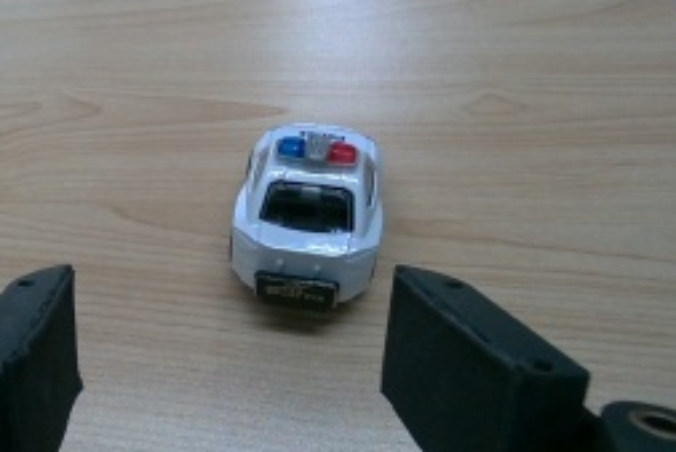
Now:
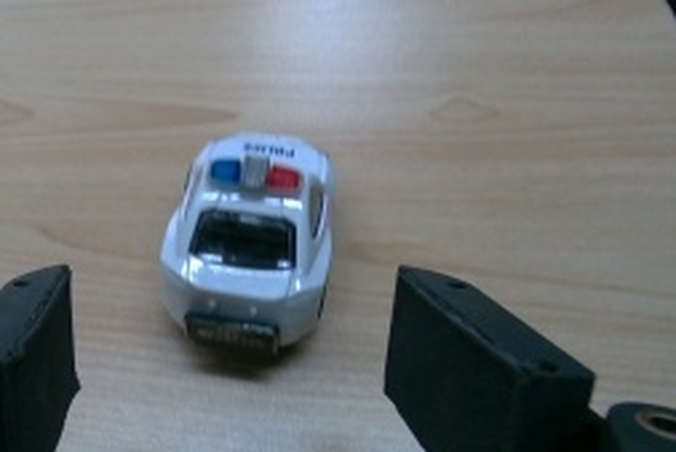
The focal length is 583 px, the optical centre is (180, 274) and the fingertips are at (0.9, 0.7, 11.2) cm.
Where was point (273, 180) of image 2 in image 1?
[333, 155]
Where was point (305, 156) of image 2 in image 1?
[356, 139]
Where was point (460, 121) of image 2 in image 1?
[491, 114]
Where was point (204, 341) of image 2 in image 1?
[270, 297]
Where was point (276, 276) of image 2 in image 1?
[337, 238]
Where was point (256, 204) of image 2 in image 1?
[319, 175]
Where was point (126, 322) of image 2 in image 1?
[195, 287]
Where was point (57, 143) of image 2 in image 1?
[124, 135]
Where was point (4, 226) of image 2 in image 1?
[80, 206]
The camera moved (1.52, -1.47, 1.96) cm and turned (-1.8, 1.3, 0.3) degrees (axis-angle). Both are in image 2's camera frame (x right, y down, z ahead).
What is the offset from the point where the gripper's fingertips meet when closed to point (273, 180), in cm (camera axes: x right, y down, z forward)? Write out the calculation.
Same point in image 1: (333, 155)
Lens distortion: small
Without the rotation = (333, 155) rotated by (1.8, -1.3, -0.3) degrees = (319, 136)
Parallax in x = 319 − 273 = 46 px
Pixels from centre = 319 − 180 = 139 px
Depth = (focal length × move right − pixels from centre × move ahead) / parallax = (583 × 1.52 − 139 × 1.96) / 46 = (886.16 − 272.44) / 46 = 613.72 / 46 = 13.3 cm
Right of the camera = (x − centre x) × depth / focal length = (273 − 180) × 13.3 / 583 = 2.1 cm
Down from the camera = (y − centre y) × depth / focal length = (180 − 274) × 13.3 / 583 = -2.1 cm
From the fingertips = (right, down, depth) − fingertips = (2.1, -2.1, 13.3) − (0.9, 0.7, 11.2) = (1.2, -2.8, 2.1) cm
Would closing now pinch that exact spot? no
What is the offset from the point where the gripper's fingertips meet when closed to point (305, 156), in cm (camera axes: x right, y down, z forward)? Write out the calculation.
Same point in image 1: (356, 139)
Lens distortion: small
Without the rotation = (356, 139) rotated by (1.8, -1.3, -0.3) degrees = (342, 120)
Parallax in x = 342 − 305 = 37 px
Pixels from centre = 342 − 180 = 162 px
Depth = (focal length × move right − pixels from centre × move ahead) / parallax = (583 × 1.52 − 162 × 1.96) / 37 = (886.16 − 317.52) / 37 = 568.64 / 37 = 15.4 cm
Right of the camera = (x − centre x) × depth / focal length = (305 − 180) × 15.4 / 583 = 3.3 cm
Down from the camera = (y − centre y) × depth / focal length = (156 − 274) × 15.4 / 583 = -3.1 cm
From the fingertips = (right, down, depth) − fingertips = (3.3, -3.1, 15.4) − (0.9, 0.7, 11.2) = (2.4, -3.8, 4.2) cm
Would closing now pinch that exact spot? no
